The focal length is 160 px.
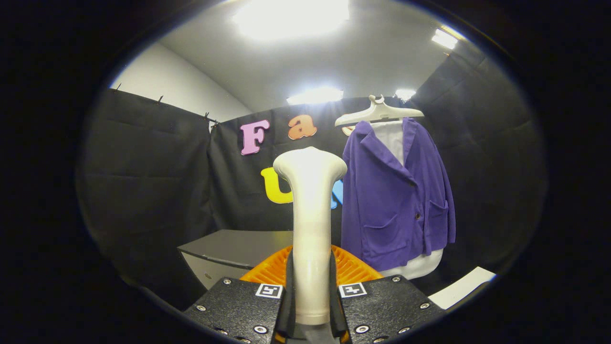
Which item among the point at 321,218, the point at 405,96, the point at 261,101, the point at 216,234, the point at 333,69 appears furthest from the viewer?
the point at 261,101

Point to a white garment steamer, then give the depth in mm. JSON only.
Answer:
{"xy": [310, 215], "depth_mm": 125}

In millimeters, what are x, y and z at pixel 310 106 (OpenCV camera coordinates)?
(10, -699, 1208)

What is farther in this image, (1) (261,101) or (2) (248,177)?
(1) (261,101)

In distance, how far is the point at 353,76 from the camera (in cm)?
213.8

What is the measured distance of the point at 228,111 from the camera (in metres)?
2.062

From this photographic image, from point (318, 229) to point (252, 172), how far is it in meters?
1.103

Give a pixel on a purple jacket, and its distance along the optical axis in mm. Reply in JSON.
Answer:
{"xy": [396, 195], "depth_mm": 450}

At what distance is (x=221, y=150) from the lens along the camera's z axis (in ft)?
3.778

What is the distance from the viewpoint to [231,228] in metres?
1.046

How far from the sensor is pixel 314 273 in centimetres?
9.3

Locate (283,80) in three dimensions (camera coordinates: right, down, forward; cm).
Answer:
(-44.5, -190.8, 216.2)

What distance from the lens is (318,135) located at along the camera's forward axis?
1150 millimetres

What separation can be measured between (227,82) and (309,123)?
1966mm

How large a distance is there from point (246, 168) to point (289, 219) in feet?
1.786

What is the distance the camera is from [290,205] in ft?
3.523

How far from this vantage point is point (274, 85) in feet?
7.352

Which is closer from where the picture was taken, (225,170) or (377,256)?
(377,256)

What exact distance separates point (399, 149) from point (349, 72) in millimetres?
2547

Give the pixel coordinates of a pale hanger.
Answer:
(380, 112)
